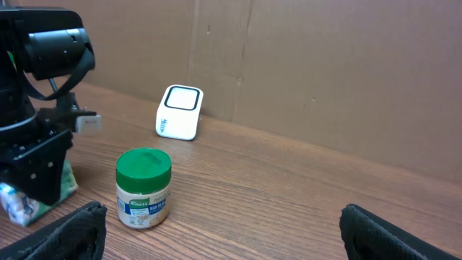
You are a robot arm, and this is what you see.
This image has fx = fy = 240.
Input: Estimate how far the small jar sits to the left or right of the gripper tips.
Output: 9.8 cm to the left
